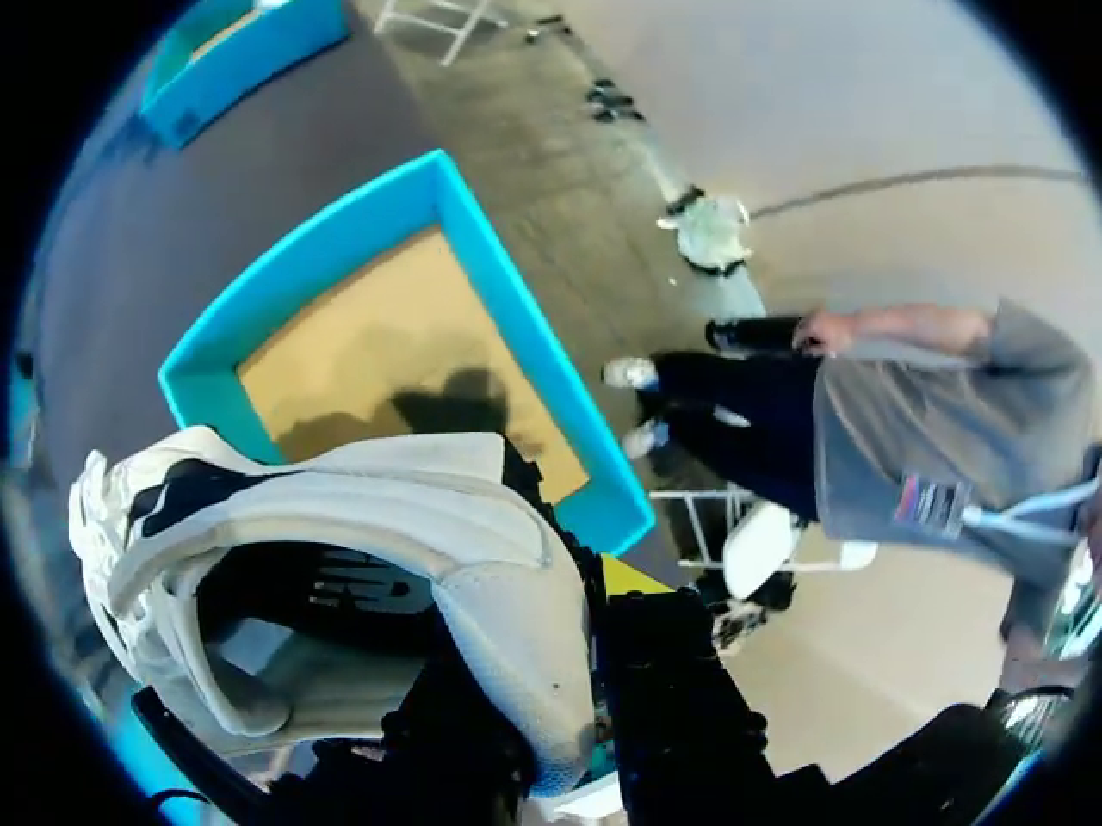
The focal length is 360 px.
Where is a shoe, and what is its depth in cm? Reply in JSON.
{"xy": [625, 374], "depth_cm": 125.0}
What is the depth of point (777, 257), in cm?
114.2
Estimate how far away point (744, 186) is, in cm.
101.4
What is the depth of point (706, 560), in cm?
151.7
